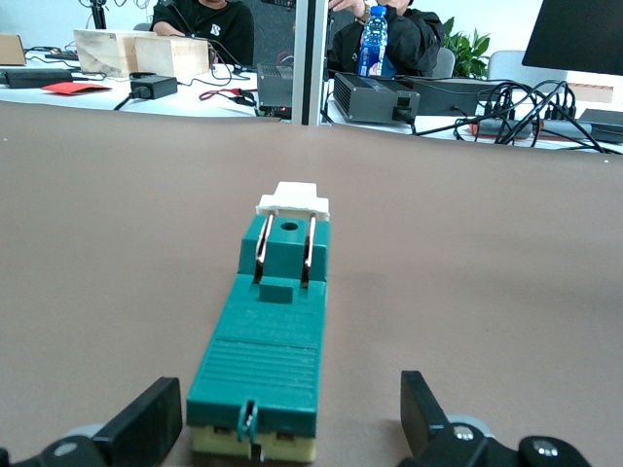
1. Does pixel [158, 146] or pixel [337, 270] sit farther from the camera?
Pixel [158, 146].
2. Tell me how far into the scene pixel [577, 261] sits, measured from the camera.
26.7 cm.
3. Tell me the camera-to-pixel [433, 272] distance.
24.1 cm.
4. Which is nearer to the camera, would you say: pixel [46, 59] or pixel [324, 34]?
Pixel [324, 34].
